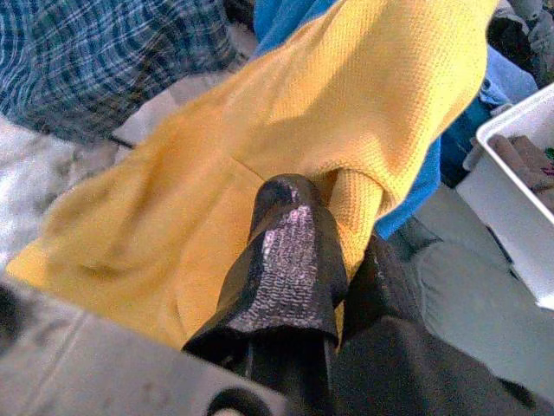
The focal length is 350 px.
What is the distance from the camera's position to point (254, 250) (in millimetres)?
61

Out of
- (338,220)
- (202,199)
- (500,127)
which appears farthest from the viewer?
(500,127)

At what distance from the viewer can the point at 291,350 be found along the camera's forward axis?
0.182 feet

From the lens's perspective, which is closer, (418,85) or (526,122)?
(418,85)

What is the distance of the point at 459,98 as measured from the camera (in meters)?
0.087

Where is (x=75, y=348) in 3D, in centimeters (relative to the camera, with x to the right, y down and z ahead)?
(-2.8, 2.0, 4.9)

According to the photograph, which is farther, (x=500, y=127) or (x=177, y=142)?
(x=500, y=127)

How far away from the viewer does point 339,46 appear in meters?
0.101

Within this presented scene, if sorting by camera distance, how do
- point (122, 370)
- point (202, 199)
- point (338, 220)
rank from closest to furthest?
point (122, 370)
point (338, 220)
point (202, 199)

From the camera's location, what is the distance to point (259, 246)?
0.061 m

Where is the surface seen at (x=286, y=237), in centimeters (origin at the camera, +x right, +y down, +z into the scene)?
(0.2, 0.6, 6.2)

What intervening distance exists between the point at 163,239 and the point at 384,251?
0.098 m

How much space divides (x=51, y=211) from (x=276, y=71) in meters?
0.131

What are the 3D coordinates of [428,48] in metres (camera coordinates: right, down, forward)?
(0.035, -0.036, 0.080)

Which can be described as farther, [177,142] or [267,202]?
[177,142]

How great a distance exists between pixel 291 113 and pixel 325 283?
0.229ft

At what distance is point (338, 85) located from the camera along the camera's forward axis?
103 millimetres

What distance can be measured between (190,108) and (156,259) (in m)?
0.072

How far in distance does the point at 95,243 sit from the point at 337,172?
12.8cm

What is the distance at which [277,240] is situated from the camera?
62 millimetres

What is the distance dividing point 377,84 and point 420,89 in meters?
0.012

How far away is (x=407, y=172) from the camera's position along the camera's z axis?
3.18 inches

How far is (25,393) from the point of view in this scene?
46 millimetres
